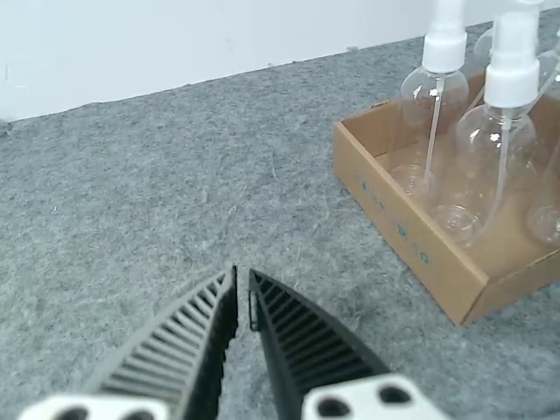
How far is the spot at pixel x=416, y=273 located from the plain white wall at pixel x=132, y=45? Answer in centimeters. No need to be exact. About 42 centimetres, straight-line.
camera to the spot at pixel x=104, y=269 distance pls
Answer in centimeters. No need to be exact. Around 31 centimetres.
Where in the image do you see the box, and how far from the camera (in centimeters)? x=402, y=231, 27 centimetres
